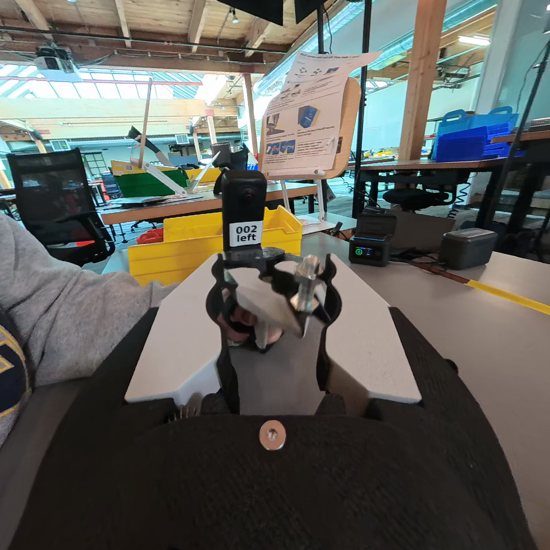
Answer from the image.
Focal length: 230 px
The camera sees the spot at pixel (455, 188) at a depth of 2082 mm.
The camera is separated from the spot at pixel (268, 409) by 211 mm.
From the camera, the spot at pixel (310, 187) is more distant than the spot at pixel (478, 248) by 507 mm.
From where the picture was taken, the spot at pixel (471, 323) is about 288 mm away.
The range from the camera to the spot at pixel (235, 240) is 262 mm.
